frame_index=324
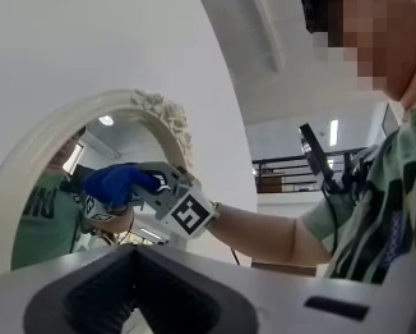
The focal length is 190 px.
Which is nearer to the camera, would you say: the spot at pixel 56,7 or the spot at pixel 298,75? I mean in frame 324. the spot at pixel 56,7
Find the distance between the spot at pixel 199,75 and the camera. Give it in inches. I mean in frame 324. 35.2 inches
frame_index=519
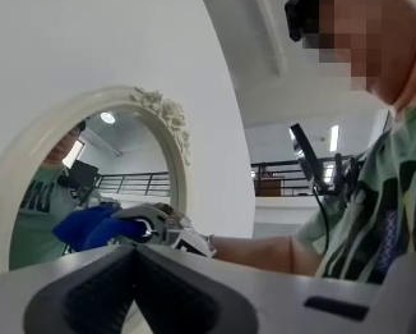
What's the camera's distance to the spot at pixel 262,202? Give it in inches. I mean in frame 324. 162.8 inches
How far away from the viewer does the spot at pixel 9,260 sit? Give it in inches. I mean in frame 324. 6.0 inches
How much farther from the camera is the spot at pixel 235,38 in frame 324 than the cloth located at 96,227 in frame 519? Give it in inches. 161.6 inches
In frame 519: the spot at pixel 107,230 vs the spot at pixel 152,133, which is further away the spot at pixel 152,133
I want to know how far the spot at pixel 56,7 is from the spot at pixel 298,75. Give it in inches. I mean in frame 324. 229.5 inches
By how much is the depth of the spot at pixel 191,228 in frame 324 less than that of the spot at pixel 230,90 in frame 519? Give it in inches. 45.2 inches
